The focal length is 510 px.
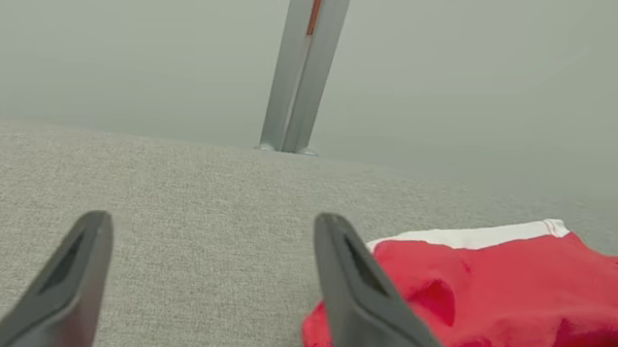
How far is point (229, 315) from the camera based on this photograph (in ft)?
0.836

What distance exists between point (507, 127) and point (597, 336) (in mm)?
625

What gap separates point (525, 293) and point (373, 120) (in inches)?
20.42

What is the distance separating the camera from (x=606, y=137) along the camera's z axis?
89.7 cm

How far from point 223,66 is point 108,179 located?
0.401m

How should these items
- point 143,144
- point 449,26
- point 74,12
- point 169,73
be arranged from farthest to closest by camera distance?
1. point 449,26
2. point 169,73
3. point 74,12
4. point 143,144

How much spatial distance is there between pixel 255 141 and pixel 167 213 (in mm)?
463

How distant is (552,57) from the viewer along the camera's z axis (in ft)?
2.657

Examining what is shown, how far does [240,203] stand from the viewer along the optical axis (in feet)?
1.169

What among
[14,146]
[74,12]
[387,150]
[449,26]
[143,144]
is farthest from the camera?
[387,150]

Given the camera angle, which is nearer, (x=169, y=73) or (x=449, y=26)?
(x=169, y=73)

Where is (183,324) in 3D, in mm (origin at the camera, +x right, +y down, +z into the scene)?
(-62, 76, 241)

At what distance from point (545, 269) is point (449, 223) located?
7.9 centimetres

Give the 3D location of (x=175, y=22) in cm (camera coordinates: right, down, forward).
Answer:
(-17.8, -20.6, 66.8)

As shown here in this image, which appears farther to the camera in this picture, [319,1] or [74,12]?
[319,1]

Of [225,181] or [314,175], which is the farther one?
[314,175]

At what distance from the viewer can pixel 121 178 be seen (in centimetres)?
34.7

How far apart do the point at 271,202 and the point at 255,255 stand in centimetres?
7.0

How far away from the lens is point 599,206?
528mm

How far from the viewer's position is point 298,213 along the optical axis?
362 mm

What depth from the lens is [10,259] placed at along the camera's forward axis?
24.6 cm

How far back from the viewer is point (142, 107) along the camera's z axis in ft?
2.335

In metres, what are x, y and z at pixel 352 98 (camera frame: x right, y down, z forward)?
(0.060, -0.110, 0.777)
